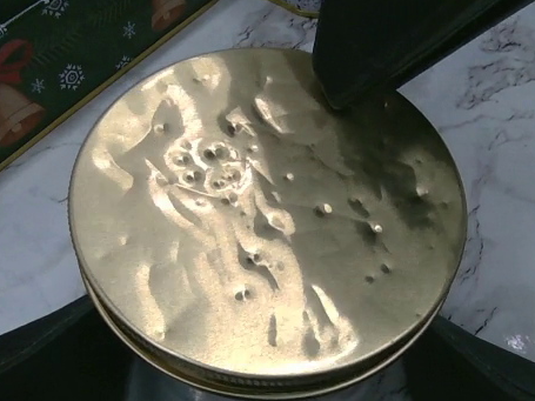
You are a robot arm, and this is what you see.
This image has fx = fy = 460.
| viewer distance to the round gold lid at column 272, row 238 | 9.2 cm |
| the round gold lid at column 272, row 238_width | 8.2 cm |
